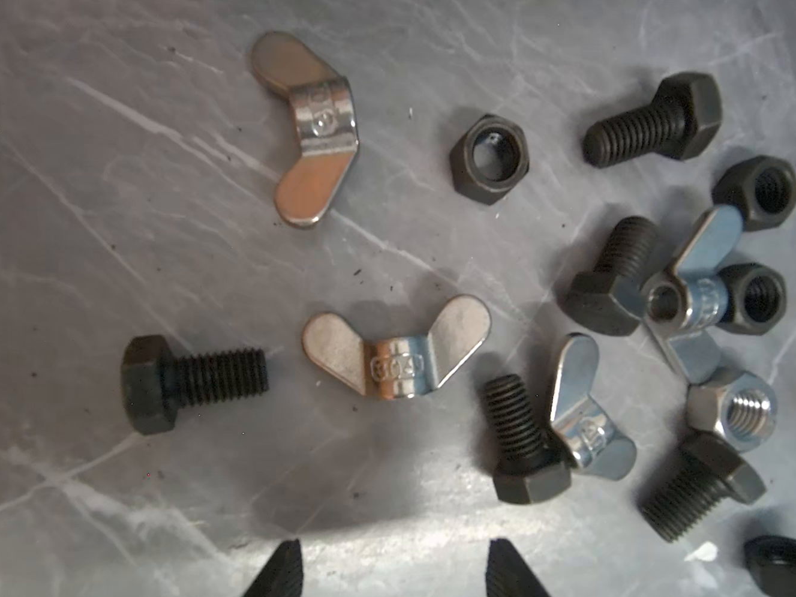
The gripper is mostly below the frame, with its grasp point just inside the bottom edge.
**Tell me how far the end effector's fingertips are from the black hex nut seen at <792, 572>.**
14.3 cm

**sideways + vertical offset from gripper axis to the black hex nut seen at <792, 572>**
13.5 cm to the right; 4.0 cm down

